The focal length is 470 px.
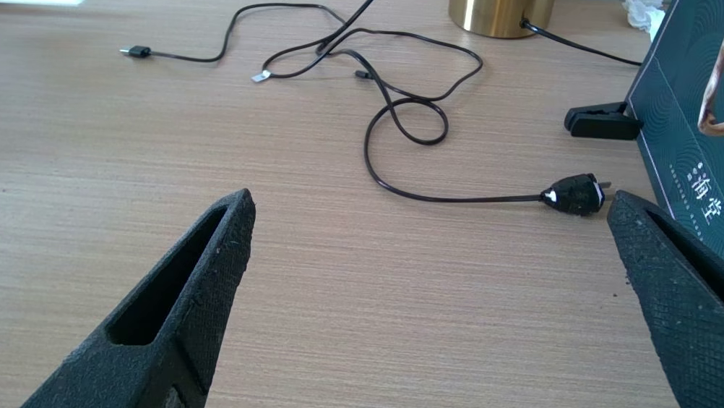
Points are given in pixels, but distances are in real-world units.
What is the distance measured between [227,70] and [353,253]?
0.854 ft

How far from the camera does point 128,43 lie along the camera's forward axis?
0.517m

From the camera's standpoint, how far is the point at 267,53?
0.495 meters

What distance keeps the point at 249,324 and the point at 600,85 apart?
0.385 m

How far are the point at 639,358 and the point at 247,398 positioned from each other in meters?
0.231

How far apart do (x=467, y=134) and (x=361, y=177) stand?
0.104 metres

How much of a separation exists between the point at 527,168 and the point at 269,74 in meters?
0.263

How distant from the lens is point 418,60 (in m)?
0.476

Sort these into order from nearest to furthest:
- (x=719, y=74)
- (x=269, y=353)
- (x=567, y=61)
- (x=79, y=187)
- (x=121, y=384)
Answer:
(x=121, y=384) < (x=719, y=74) < (x=269, y=353) < (x=79, y=187) < (x=567, y=61)

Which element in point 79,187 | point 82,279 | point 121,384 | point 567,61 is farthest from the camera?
point 567,61

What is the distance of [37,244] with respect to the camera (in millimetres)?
339

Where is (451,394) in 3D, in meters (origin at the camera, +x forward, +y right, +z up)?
(0.254, 0.051, -0.108)

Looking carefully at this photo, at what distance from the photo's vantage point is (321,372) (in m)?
0.267

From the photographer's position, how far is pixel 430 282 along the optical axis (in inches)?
11.93

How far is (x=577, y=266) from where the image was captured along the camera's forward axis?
30.5 cm

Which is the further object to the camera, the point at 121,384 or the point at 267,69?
the point at 267,69

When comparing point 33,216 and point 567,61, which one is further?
point 567,61

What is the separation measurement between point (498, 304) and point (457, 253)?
4.6cm

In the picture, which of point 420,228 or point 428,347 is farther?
point 420,228

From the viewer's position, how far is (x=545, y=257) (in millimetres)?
311

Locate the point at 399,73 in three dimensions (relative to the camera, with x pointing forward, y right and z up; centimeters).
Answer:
(46.2, 3.8, 12.8)

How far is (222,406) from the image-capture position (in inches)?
10.11

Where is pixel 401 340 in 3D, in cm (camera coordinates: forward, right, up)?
(27.7, 2.4, -8.3)
